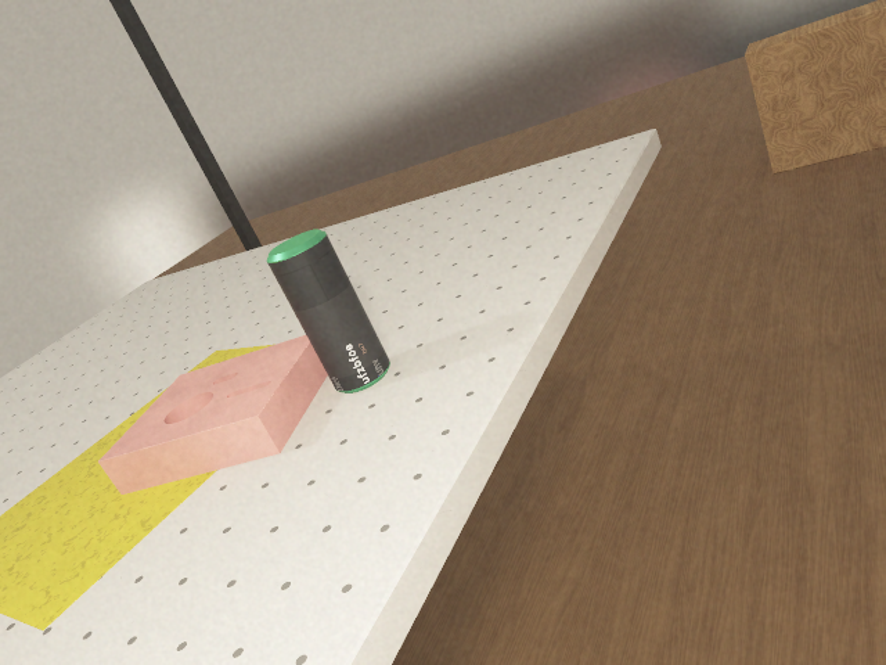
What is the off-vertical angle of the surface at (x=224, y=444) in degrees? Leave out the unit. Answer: 0
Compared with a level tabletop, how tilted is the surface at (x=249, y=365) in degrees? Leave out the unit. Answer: 0
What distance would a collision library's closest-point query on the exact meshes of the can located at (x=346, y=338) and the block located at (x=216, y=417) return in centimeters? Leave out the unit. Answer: 2.1
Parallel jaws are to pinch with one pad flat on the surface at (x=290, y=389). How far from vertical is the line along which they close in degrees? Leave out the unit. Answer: 90
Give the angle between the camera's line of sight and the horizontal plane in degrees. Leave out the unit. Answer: 22
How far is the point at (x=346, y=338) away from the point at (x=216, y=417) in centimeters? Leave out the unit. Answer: 12.3
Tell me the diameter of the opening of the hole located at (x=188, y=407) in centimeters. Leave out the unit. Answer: 4.7
